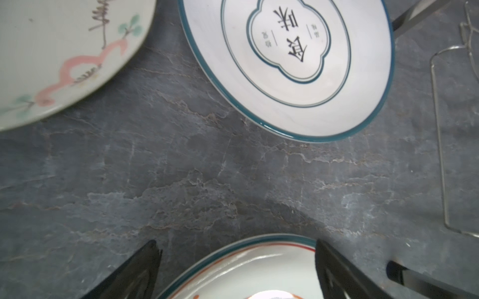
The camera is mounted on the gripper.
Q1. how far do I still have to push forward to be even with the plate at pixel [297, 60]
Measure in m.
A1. 0.110

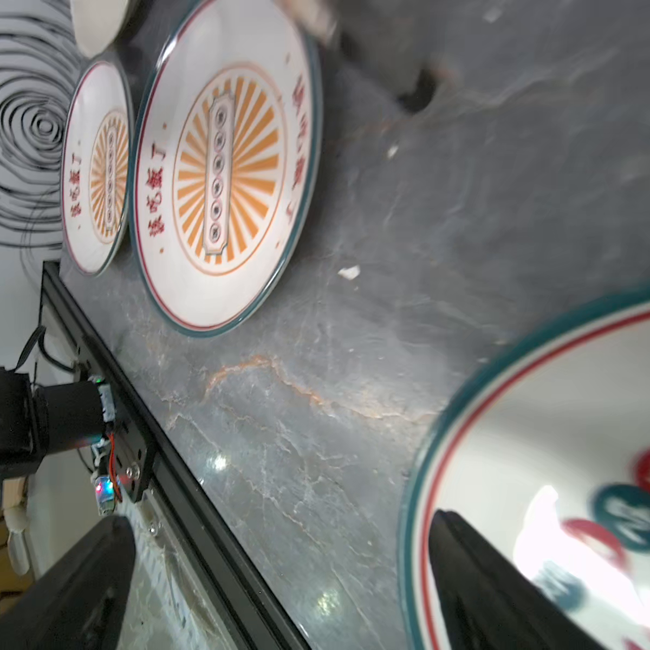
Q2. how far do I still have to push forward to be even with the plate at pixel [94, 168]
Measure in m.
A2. 0.379

